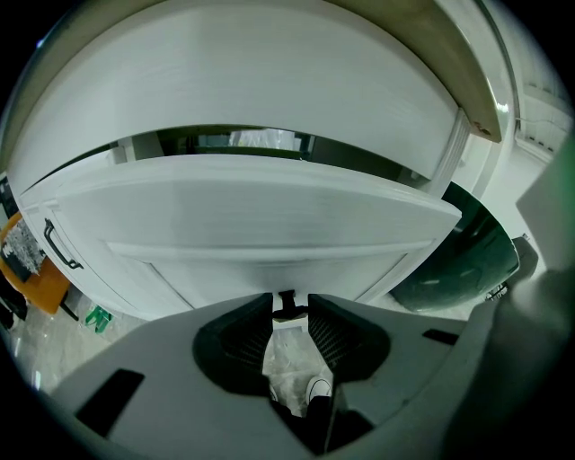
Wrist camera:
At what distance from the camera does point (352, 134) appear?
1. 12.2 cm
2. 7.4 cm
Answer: 2. 7.4 cm
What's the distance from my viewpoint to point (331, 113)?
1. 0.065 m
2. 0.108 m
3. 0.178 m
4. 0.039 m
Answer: 1. 0.065 m
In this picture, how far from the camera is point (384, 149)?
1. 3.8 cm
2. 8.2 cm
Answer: 2. 8.2 cm
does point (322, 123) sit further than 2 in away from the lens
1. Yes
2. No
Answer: 1. Yes
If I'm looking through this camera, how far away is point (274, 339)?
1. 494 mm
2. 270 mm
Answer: 1. 494 mm
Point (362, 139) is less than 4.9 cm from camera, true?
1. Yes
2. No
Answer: 2. No
